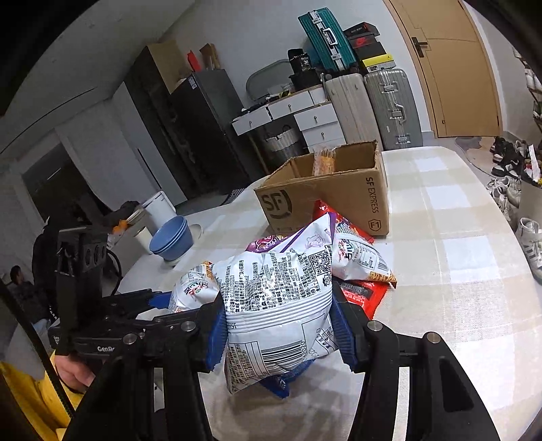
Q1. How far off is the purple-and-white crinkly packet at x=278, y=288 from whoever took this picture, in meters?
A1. 0.095

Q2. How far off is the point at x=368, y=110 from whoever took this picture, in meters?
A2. 1.301

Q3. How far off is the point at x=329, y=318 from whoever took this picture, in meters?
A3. 0.100

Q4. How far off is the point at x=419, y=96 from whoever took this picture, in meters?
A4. 1.345

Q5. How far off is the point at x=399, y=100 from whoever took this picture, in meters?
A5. 1.131

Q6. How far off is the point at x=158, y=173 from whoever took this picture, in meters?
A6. 2.779

